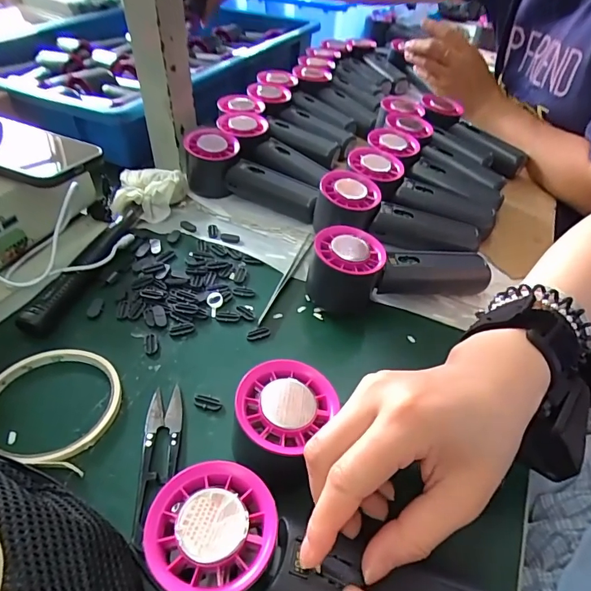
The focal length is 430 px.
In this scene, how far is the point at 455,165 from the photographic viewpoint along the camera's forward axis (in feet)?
1.593

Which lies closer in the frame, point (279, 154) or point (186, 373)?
point (186, 373)

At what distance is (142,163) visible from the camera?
52.2cm

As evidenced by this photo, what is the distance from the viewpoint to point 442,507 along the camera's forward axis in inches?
7.41

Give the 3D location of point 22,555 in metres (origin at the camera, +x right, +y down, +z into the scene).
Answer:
(-0.116, 0.111, 0.183)

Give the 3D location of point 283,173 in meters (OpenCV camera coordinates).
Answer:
(-0.013, -0.128, 0.454)

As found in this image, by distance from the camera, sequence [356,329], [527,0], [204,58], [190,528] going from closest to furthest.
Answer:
[190,528]
[356,329]
[527,0]
[204,58]

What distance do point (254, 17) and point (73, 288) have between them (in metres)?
0.828

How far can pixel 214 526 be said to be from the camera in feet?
0.632

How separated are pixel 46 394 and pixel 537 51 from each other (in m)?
0.670

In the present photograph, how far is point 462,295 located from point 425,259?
50mm

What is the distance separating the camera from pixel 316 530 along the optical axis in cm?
18.4

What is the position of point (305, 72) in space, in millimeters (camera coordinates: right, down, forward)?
(14, -330, 640)

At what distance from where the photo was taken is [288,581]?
0.622 ft

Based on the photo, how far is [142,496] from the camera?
245 mm

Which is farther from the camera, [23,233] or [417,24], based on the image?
[417,24]

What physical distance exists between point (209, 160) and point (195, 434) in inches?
11.04

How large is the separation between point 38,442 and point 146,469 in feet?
0.247

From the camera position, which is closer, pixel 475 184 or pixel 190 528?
pixel 190 528

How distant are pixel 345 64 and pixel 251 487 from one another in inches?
27.83

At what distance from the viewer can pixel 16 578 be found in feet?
0.574

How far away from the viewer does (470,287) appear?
0.375 m

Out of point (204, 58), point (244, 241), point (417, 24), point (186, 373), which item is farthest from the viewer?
point (417, 24)
